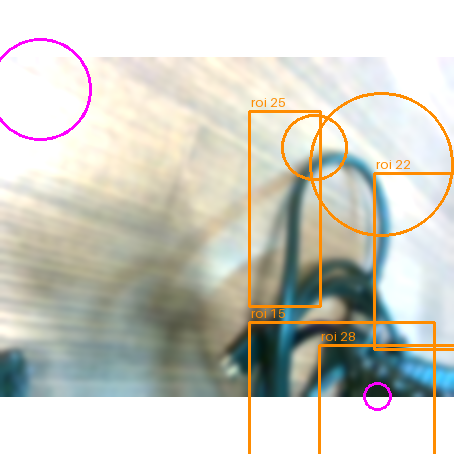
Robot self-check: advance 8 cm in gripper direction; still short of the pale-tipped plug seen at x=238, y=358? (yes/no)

No

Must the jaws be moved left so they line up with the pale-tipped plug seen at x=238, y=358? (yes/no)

No

